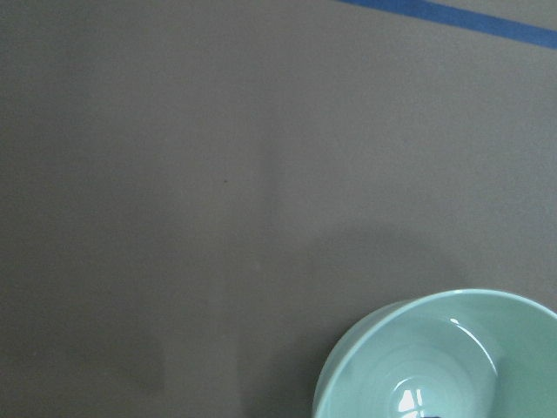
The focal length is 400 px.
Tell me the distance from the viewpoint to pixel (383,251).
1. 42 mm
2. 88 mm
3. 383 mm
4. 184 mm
4
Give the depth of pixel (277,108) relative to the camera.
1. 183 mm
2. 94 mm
1
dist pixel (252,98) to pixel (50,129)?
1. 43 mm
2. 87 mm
2
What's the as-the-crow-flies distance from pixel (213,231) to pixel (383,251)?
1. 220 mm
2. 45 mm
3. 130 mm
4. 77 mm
4
